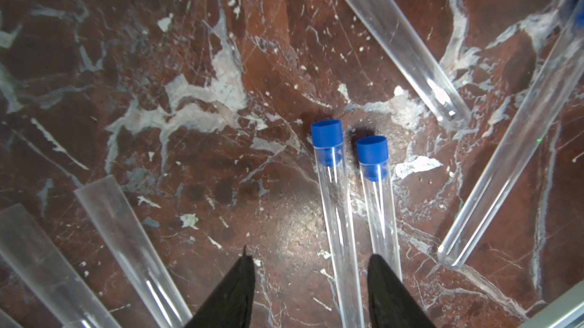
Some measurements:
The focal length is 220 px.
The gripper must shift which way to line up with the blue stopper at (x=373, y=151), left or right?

right

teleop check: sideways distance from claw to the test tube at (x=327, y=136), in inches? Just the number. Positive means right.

0.3

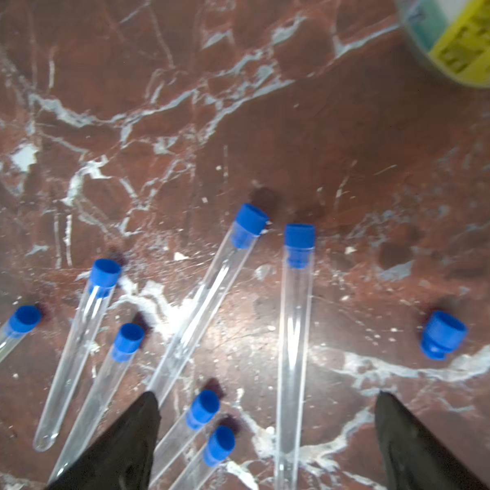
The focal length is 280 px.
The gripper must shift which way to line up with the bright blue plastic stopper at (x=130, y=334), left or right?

left

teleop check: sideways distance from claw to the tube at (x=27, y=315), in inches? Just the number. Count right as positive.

-6.5

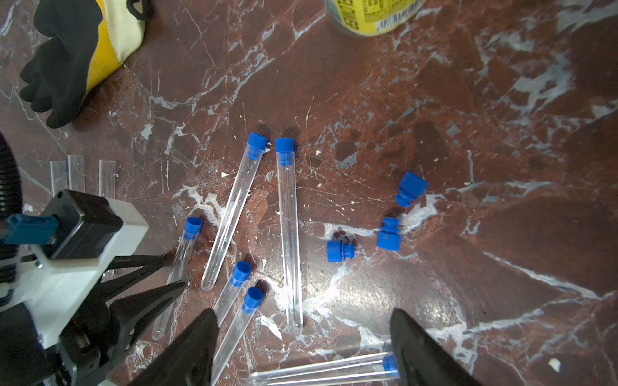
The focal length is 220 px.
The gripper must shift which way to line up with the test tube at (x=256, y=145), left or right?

left

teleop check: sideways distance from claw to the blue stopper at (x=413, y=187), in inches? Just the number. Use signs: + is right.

2.8

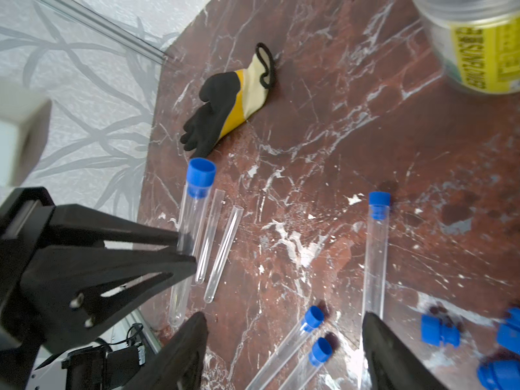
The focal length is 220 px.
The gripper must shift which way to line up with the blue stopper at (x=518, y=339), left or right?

right

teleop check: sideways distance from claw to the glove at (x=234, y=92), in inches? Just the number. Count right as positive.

-3.1

